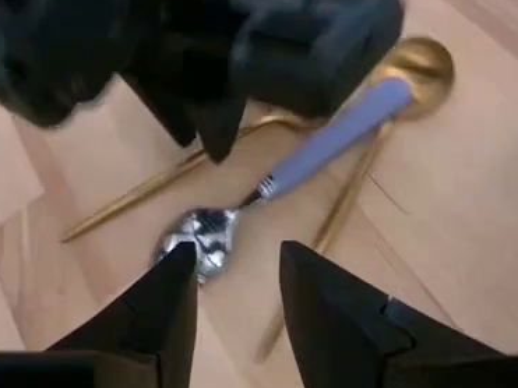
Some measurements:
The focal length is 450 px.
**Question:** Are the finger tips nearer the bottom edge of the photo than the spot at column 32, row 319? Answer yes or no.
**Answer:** no

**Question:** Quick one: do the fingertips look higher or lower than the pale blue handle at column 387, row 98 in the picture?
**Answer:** lower

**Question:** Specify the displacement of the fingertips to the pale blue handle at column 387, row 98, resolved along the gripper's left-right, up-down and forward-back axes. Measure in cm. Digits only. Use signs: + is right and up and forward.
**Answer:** +8.5, +1.3, +13.7

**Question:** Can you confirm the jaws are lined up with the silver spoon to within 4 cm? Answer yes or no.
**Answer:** no

